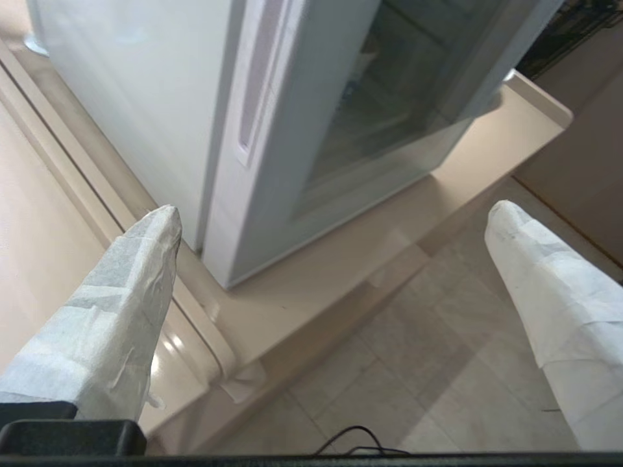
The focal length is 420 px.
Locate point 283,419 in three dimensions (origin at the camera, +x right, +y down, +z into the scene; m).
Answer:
(-0.083, 0.548, 1.229)

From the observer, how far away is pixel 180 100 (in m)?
0.301

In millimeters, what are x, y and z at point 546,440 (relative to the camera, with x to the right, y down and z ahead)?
(836, 738, 1497)

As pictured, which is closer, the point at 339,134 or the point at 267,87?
the point at 267,87

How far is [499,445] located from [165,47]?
5.174 ft

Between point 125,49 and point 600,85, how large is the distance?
2125mm

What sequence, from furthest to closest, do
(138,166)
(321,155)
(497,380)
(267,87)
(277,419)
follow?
(497,380)
(277,419)
(138,166)
(321,155)
(267,87)

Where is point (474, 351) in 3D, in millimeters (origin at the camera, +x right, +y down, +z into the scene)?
(620, 448, 1606)

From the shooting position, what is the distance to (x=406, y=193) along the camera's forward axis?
23.54 inches

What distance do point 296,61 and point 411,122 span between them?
24.4 centimetres

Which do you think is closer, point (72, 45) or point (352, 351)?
point (72, 45)

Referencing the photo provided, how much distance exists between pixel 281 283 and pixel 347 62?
255mm

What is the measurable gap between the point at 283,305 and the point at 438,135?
10.74 inches

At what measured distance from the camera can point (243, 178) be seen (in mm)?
289

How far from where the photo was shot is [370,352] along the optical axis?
4.773ft

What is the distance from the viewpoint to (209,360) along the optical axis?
0.347 meters

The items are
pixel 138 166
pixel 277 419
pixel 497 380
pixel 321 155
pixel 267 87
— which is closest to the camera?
pixel 267 87

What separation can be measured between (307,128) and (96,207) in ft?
0.833

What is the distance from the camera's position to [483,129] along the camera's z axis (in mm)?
771

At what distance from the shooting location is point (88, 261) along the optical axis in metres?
0.394

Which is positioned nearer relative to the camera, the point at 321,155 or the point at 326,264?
the point at 321,155

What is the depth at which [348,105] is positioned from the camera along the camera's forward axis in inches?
12.53

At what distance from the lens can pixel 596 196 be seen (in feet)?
6.752
